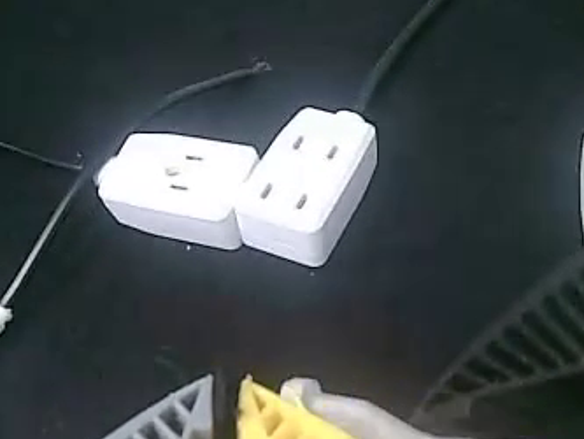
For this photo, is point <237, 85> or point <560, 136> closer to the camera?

Point <560, 136>.

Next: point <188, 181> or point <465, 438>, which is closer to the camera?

Point <465, 438>.

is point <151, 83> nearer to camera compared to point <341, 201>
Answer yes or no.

No.

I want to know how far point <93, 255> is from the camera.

~27.0 centimetres.

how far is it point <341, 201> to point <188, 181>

~4.9 centimetres.

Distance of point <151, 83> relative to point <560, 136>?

~15.5 centimetres.

